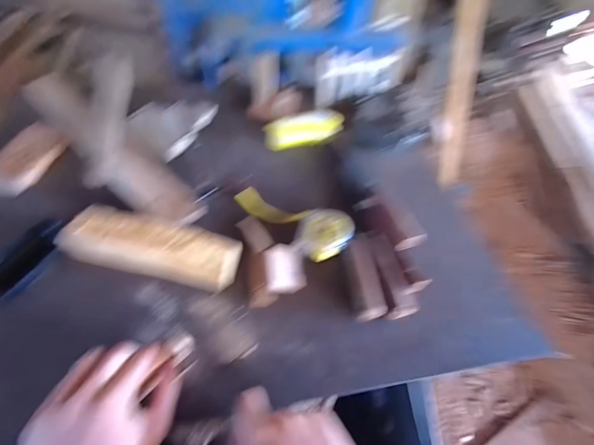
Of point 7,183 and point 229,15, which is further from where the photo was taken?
point 229,15

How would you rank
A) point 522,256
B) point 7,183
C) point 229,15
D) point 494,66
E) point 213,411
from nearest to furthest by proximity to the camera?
point 213,411
point 7,183
point 229,15
point 522,256
point 494,66

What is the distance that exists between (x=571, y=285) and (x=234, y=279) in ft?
5.38

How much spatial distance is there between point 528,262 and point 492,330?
4.662 ft

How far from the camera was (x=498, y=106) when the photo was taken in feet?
6.33

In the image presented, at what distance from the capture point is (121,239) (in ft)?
1.26

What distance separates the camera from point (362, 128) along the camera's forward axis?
60.8cm

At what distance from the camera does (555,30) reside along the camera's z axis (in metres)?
1.56

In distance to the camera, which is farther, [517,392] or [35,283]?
[517,392]

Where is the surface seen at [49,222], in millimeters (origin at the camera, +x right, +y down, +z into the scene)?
(-327, 0, 396)

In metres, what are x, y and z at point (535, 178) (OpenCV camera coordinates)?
(1.217, -0.226, 1.532)

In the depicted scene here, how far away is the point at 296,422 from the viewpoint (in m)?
0.26

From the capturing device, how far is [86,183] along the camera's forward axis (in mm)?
413

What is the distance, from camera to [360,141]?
588 mm

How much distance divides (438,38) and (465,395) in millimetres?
1372

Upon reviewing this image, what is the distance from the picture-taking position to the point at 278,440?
0.25 m

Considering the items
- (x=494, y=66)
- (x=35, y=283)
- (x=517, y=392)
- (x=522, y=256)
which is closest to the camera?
(x=35, y=283)

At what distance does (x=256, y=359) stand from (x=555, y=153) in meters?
2.08

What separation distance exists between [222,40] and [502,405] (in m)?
1.42

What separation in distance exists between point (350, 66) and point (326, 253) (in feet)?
1.39

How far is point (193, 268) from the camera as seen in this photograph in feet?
1.25

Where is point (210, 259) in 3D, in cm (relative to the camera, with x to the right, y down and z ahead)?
(-11.0, 4.7, 38.3)

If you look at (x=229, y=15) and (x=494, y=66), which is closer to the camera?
(x=229, y=15)
